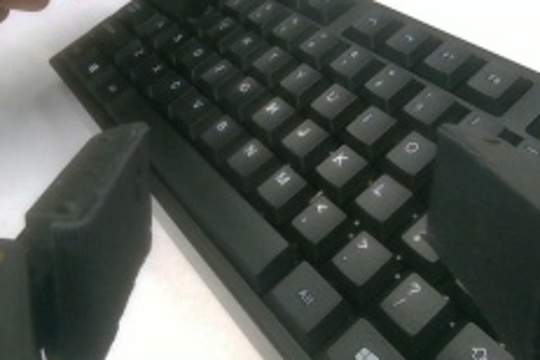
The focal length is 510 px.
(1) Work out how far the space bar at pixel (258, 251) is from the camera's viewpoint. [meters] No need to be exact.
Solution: 0.16 m
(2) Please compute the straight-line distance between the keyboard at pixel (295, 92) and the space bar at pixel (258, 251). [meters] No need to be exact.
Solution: 0.07 m
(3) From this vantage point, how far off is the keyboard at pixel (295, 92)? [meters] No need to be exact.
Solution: 0.20 m
